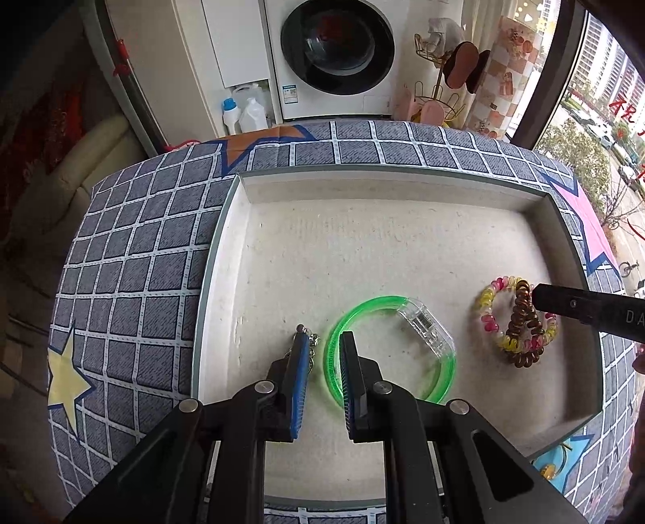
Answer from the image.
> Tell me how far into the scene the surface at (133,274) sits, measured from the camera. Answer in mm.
179 millimetres
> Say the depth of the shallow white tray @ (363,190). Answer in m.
0.19 metres
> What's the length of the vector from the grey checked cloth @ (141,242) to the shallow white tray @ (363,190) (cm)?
21 centimetres
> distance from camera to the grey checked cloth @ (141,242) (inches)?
8 inches
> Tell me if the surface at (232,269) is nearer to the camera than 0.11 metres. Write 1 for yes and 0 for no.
0
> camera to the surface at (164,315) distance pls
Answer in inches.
6 inches
